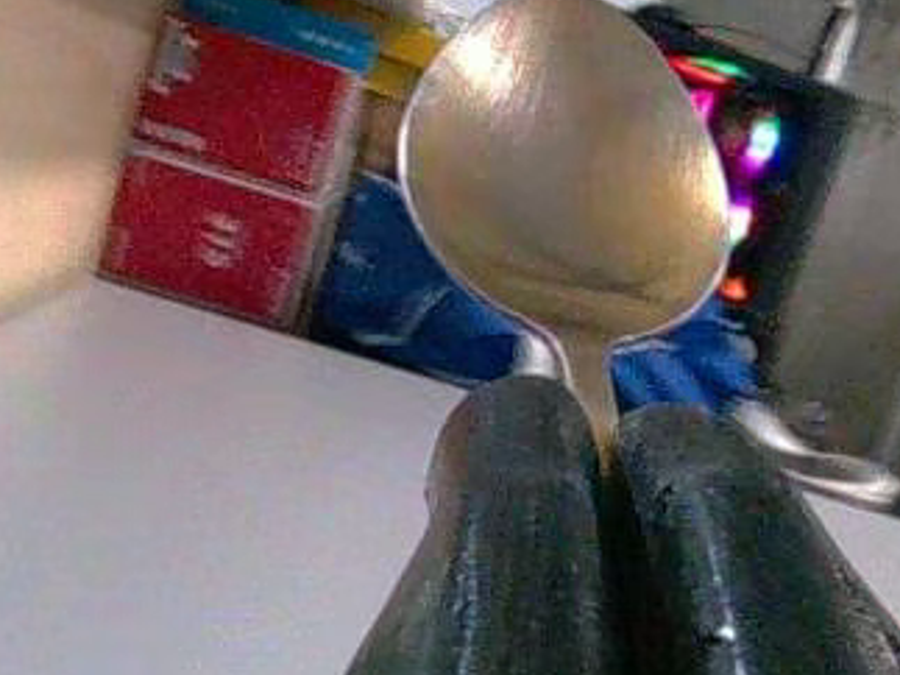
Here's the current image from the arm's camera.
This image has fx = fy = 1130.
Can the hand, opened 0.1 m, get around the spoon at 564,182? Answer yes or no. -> Yes
